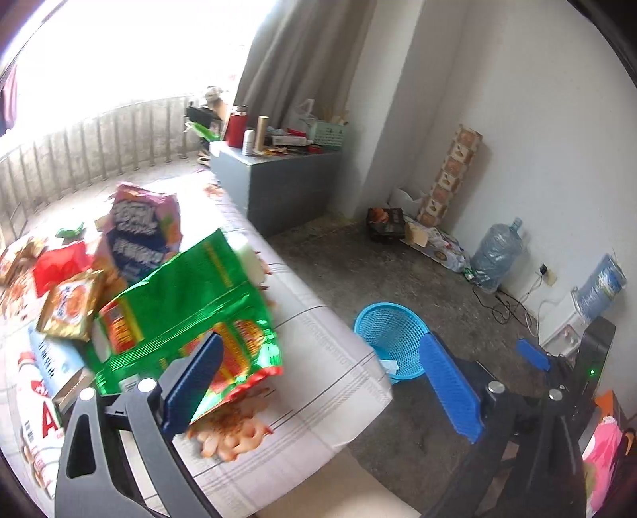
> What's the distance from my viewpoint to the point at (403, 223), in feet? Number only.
4.1
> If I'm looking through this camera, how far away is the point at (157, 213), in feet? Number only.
0.8
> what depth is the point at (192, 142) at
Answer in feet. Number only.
5.6
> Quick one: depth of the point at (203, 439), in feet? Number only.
0.6
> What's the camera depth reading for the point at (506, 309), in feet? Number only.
3.9
